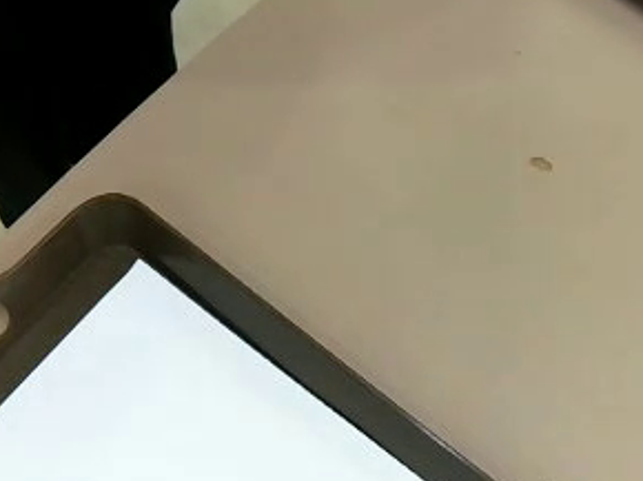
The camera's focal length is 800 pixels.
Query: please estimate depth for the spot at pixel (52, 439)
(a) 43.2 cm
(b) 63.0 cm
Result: (a)
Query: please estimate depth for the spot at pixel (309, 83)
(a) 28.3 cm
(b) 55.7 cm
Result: (b)
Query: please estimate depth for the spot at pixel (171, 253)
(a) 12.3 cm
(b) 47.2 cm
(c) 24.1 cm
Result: (b)
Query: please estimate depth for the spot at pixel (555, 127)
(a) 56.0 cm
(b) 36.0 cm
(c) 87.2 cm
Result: (a)
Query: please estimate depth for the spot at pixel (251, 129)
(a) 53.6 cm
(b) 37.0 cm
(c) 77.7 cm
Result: (a)
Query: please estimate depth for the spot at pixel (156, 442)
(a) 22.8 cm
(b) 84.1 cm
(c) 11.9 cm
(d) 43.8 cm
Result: (d)
